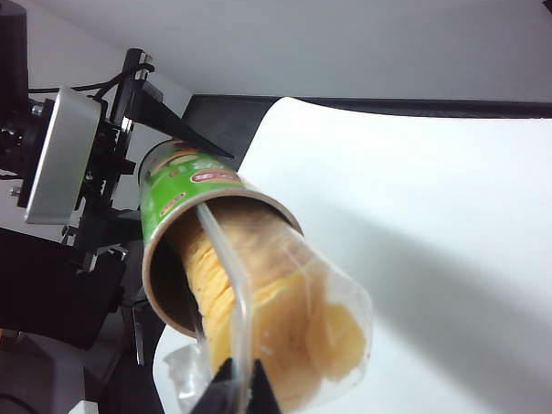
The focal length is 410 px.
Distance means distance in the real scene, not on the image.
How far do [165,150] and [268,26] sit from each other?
3.876 feet

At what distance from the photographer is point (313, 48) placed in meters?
1.348

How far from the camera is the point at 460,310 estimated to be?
11.31 inches

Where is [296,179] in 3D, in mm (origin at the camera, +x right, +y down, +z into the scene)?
(26, -35, 523)

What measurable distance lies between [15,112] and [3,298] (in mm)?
1512

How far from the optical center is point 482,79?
1042 mm

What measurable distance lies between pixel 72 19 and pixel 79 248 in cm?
271.4

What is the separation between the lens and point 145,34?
84.23 inches

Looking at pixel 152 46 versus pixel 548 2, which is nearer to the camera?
pixel 548 2

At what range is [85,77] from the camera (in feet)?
8.927

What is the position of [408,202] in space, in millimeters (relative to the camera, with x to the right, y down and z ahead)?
(115, -4, 361)

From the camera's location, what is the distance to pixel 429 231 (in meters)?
0.332

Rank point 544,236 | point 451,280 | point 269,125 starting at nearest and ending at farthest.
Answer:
1. point 544,236
2. point 451,280
3. point 269,125

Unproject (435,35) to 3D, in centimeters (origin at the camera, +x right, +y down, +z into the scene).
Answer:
(35.9, -38.7, 93.3)

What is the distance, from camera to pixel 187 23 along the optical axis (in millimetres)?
1667

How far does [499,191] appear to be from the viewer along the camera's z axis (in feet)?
0.975

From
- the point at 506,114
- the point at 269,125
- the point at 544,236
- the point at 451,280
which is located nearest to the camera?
the point at 544,236

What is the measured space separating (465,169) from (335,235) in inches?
5.59

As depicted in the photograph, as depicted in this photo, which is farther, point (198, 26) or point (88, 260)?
point (198, 26)

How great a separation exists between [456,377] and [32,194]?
0.276m

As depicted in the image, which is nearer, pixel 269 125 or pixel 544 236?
pixel 544 236

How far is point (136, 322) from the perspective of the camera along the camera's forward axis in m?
2.430

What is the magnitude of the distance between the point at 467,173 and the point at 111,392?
273.3cm
